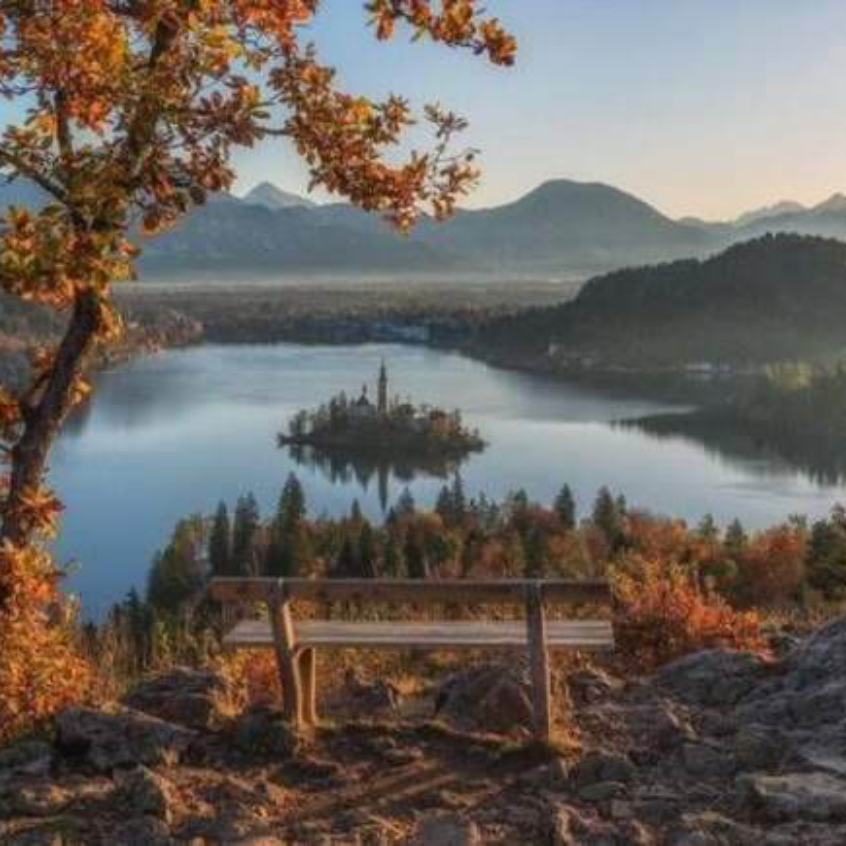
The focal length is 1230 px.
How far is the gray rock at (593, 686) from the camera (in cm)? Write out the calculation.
Endpoints: (565, 685), (622, 685)
True size ≈ 35.0 cm
Apparent size = 622 - 565 = 57 px
Depth = focal length * true size / apparent size = 1230 * 35.0 / 57 = 755.3 cm
